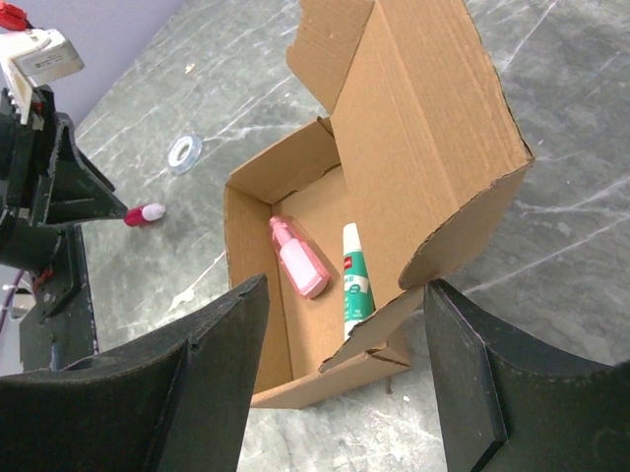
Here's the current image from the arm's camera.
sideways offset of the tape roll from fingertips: 20.5 cm to the left.
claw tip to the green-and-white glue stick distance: 12.8 cm.
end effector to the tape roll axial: 31.6 cm.
